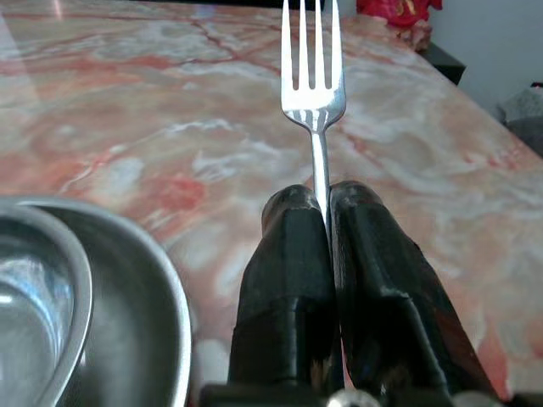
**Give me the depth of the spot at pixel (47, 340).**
15.4 centimetres

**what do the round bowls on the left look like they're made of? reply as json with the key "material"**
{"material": "metal"}

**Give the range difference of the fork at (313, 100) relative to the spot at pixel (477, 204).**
-14.2 centimetres

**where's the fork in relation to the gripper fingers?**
the fork is held between the two black gripper fingers.

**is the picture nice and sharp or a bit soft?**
a bit soft and grainy

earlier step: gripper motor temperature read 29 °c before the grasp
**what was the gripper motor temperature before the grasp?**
29 °c

